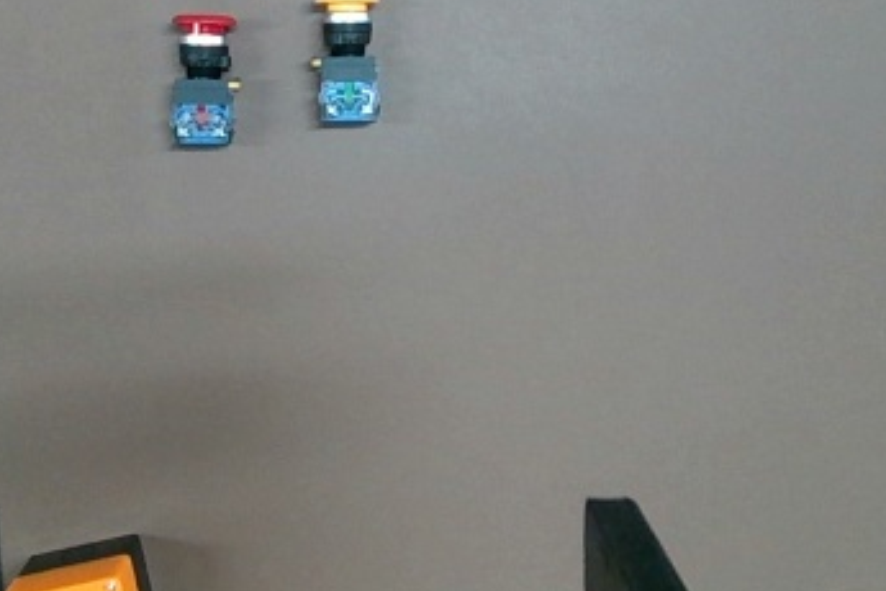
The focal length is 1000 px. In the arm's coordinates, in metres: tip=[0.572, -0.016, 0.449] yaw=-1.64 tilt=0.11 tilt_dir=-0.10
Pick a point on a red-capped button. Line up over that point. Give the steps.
Red-capped button: at (206, 78)
Going straight down, the gripper lands at: (332, 247)
Offset right in the image: about -0.072 m
Offset up in the image: about 0.103 m
Image right, in the arm's axes = (cos(yaw), sin(yaw)) = (cos(-1.64), sin(-1.64)) = (-0.069, -0.998)
Image up, in the arm's axes = (-sin(yaw), cos(yaw)) = (0.998, -0.069)
Move = offset right * image right + offset up * image up = -0.072 * (-0.069, -0.998) + 0.103 * (0.998, -0.069) = (0.108, 0.065) m
Target = tip + move = (0.572, -0.016) + (0.108, 0.065) = (0.680, 0.049) m
Length of the move = sqrt(0.108^2 + 0.065^2) = 0.126 m
Lined up before the move (within 0.02 m)? 0.126 >= 0.02, so no
